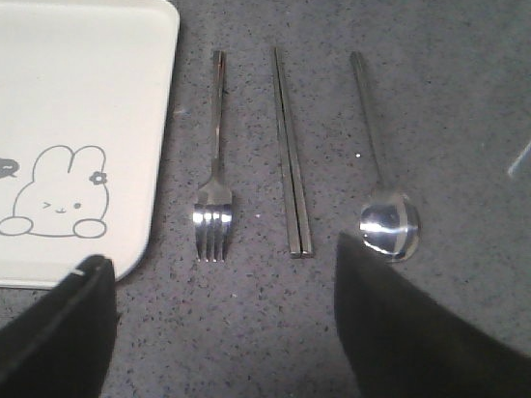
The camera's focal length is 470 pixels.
[INFO] end effector approach offset of the fork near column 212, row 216: 17.3 centimetres
[INFO] gripper advance needed to reach the plate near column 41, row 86: 26.4 centimetres
[INFO] the spoon distance (gripper tips): 21.5 centimetres
[INFO] the plate lateral side vs the fingertips: Left
[INFO] side offset from the jaws to the fork: Left: 0.8 centimetres
